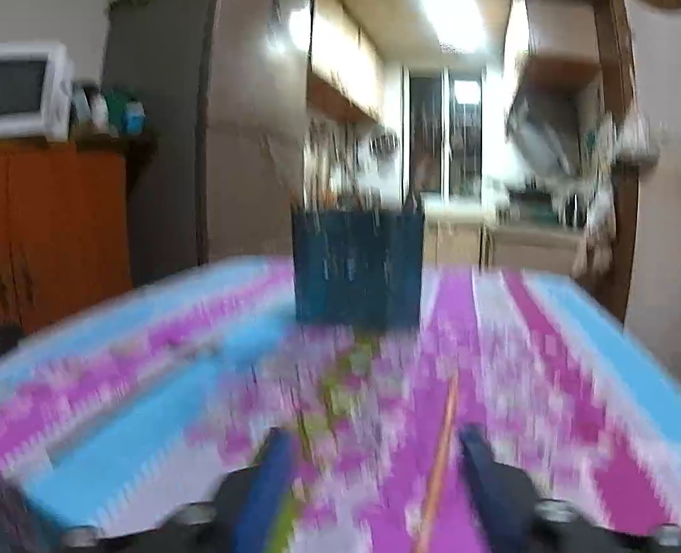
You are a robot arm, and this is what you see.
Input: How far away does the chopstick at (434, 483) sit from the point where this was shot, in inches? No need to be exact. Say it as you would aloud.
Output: eight inches
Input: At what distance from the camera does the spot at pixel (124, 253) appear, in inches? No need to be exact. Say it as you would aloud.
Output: forty-three inches
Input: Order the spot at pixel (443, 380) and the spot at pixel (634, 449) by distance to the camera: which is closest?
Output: the spot at pixel (634, 449)
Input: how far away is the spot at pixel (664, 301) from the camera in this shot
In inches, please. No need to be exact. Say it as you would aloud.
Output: forty-nine inches
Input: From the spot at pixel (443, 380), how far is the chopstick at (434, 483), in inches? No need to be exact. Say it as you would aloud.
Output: five inches
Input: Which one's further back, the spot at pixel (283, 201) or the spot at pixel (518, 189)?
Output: the spot at pixel (518, 189)
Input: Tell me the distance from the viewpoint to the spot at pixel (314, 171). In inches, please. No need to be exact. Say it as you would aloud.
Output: one hundred twenty-two inches
